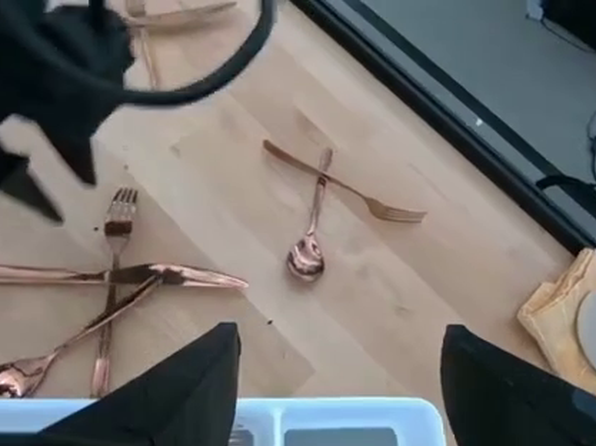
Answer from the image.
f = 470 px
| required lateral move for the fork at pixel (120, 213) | Left |
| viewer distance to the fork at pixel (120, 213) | 16.2 inches |
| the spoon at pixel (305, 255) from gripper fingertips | 12.5 inches |
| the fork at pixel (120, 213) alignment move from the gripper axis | Left 6.6 inches; down 2.0 inches |
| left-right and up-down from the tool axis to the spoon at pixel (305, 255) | Left 0.1 inches; down 3.6 inches |
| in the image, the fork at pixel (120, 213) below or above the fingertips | Above |
